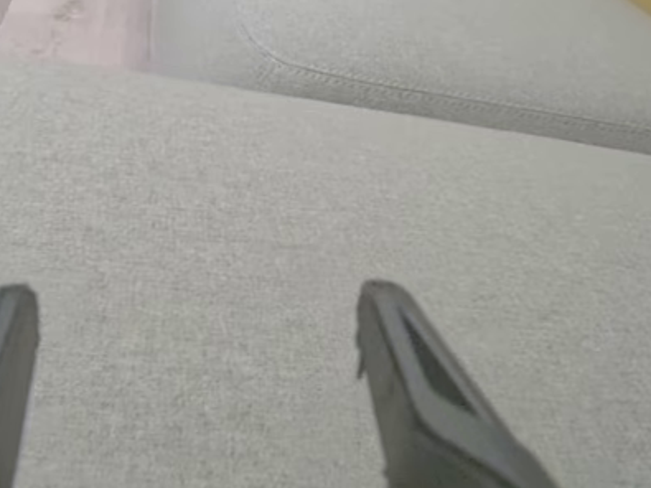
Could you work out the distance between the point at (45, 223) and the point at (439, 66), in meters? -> It comes to 0.451 meters.
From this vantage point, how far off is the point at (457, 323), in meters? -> Somewhere near 0.290 meters.
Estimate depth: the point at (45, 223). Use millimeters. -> Somewhere near 273 millimeters.
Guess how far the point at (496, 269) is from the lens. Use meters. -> 0.328 meters from the camera.
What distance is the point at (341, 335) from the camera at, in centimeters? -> Its depth is about 26.8 centimeters.
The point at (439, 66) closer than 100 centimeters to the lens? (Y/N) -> Y
